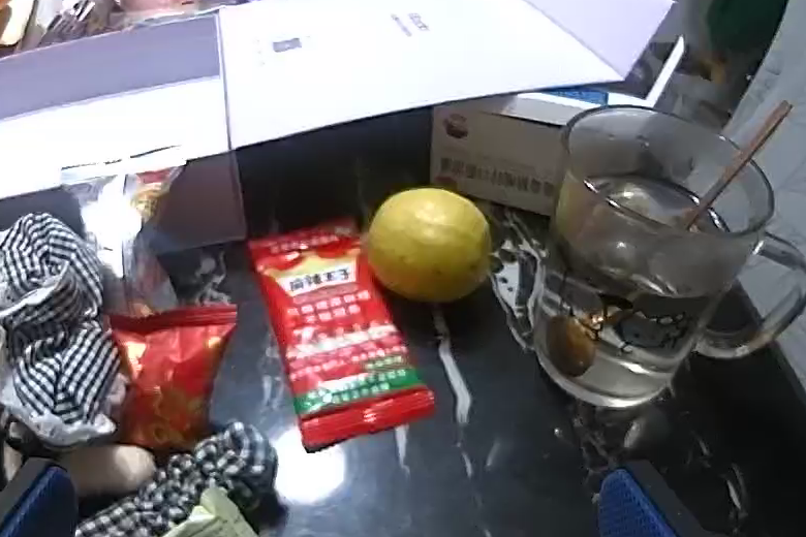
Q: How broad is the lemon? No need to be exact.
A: ~6 centimeters.
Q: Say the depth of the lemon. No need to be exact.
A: ~28 centimeters.
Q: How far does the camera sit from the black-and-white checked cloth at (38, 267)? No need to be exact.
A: ~24 centimeters.
